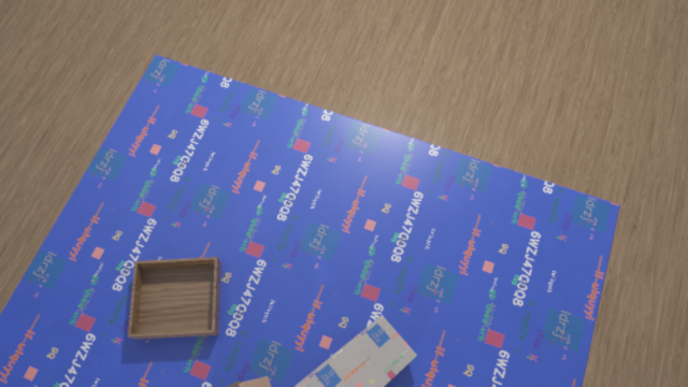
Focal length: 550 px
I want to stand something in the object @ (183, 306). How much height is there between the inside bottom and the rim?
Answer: 3.0cm
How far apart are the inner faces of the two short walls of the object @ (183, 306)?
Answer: 13.7cm
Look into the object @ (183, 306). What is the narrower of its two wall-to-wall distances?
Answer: 12.2cm
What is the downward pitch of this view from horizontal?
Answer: 69°
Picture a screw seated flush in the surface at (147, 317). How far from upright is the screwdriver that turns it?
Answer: 0°
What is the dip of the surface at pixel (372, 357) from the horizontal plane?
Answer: 24°
